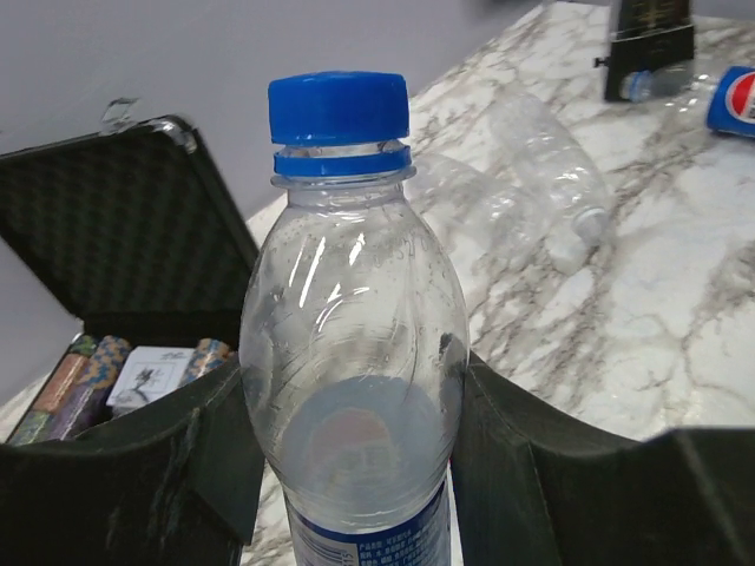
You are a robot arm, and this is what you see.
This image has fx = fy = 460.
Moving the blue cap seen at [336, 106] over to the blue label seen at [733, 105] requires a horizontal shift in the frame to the right.
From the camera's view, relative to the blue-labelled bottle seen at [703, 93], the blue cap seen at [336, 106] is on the left.
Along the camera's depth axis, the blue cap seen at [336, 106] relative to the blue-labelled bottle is closer.
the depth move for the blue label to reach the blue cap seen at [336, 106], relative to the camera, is closer
